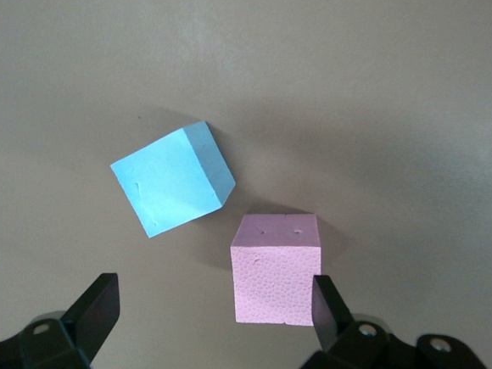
[request] 2 inches wide hole, the light blue block seen at x=170, y=180 pass or not
Yes or no?
[reply] No.
[request] With the gripper opened to 4 inches, will the pink block seen at x=276, y=269 fit between the fingers? Yes or no?
[reply] Yes.
[request] depth of the light blue block seen at x=170, y=180
In inches, please.
[reply] 8.7
